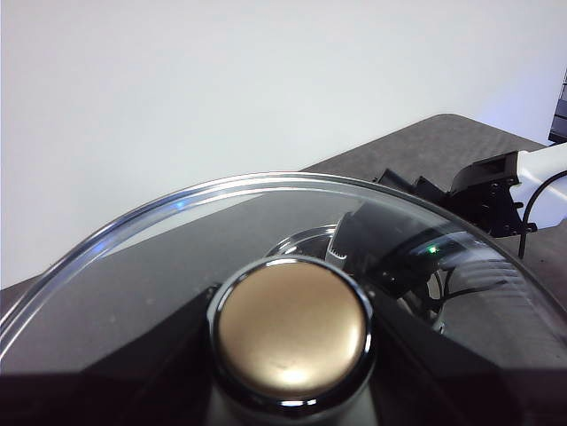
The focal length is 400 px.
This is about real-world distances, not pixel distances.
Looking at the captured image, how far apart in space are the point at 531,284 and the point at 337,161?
34.24 inches

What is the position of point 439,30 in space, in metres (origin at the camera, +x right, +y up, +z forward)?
(0.378, 0.461, 1.019)

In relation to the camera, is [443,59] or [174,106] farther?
[443,59]

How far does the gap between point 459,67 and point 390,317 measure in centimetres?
119.9

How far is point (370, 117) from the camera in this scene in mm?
1054

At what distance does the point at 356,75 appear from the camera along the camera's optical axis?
957mm

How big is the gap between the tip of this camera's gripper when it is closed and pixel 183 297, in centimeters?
8.6

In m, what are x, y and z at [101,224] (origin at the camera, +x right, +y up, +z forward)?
(-0.379, -0.023, 0.812)

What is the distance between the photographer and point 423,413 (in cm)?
8.1

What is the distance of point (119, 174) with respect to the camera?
2.552 feet

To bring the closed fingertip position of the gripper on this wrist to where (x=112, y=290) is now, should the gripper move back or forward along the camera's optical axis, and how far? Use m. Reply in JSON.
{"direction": "forward", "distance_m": 0.059}

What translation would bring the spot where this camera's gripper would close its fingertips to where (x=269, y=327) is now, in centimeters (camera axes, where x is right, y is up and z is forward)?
(-0.6, 0.2, -2.4)

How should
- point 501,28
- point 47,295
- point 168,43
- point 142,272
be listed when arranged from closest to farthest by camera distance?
point 47,295 < point 142,272 < point 168,43 < point 501,28

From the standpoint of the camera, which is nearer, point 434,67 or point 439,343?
point 439,343

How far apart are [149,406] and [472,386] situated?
0.058 meters

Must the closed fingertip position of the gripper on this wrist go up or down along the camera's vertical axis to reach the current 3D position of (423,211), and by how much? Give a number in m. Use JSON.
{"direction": "up", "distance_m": 0.031}

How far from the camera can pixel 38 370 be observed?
0.158 metres

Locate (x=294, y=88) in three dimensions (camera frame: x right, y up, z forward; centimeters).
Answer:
(1.0, 27.5, 88.6)

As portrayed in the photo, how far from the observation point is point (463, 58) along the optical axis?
1.119 meters

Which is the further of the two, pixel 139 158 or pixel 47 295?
pixel 139 158

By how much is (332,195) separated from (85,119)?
0.629m

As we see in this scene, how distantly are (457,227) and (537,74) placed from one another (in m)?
1.449

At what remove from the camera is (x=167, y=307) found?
186 mm

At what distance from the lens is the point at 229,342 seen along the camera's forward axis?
97mm

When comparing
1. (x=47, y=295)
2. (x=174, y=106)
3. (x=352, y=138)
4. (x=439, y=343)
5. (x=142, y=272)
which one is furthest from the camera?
(x=352, y=138)

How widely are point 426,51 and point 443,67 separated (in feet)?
0.301

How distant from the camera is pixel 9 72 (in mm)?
604
